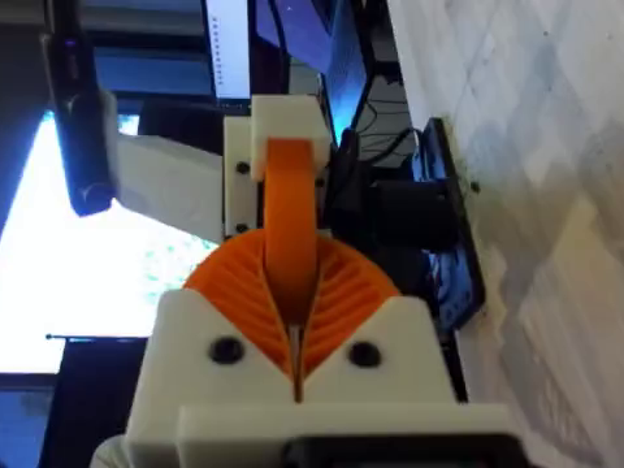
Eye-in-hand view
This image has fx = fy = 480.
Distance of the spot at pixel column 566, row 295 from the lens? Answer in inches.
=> roughly 10.9 inches
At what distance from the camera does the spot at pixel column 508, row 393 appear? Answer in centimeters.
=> roughly 33.5 centimeters
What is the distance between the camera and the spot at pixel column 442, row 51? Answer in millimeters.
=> roughly 477 millimeters
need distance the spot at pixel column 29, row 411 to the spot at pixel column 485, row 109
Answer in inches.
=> roughly 95.7 inches
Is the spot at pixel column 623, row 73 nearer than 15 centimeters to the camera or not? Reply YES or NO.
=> NO
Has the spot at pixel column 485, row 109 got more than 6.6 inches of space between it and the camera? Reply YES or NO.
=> YES
